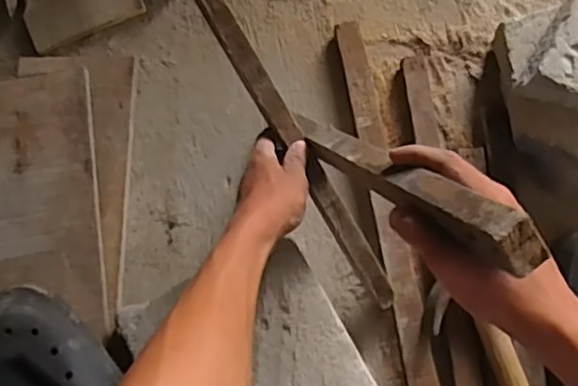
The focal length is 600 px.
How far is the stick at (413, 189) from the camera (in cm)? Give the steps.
Opposite edges: (300, 130), (548, 256)
Physical size ≈ 21.8 cm
Size in pixels = √((548 − 300)² + (256 − 130)²) = 278 px
Distance from the camera = focal length × physical size / size in pixels = 600 × 21.8 / 278 = 47.1 cm
